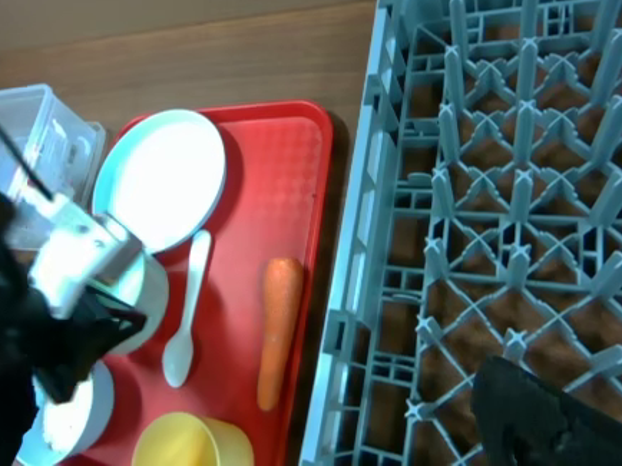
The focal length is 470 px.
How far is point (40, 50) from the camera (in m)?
0.800
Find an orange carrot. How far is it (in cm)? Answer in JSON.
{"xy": [283, 280], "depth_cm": 40.7}
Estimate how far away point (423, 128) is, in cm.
42.2
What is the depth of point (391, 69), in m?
0.406
